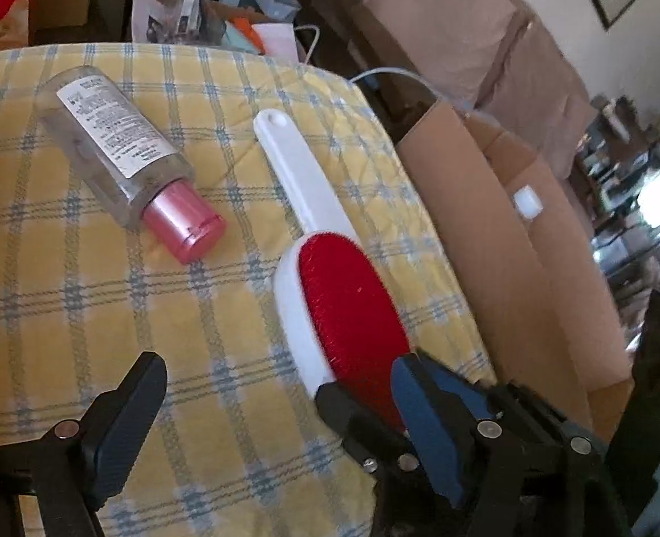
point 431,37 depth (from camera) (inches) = 29
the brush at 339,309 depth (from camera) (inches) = 6
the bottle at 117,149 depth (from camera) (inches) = 5
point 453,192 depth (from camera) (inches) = 11
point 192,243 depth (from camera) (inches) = 5
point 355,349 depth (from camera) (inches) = 6
